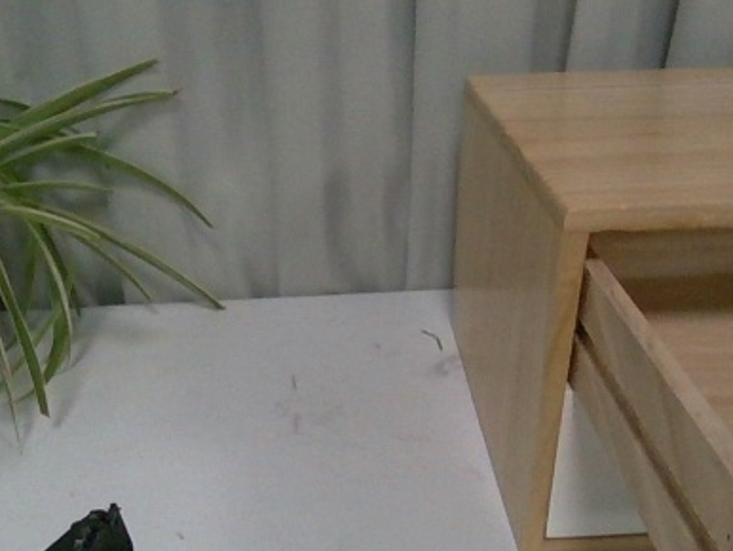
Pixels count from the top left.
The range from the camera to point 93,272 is 0.651 m.
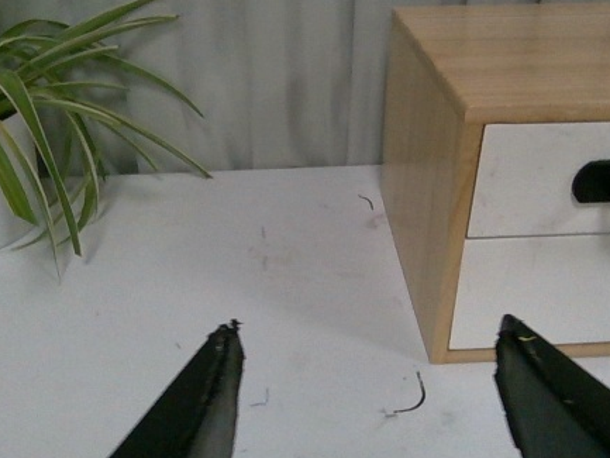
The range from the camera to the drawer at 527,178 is 0.333 m.
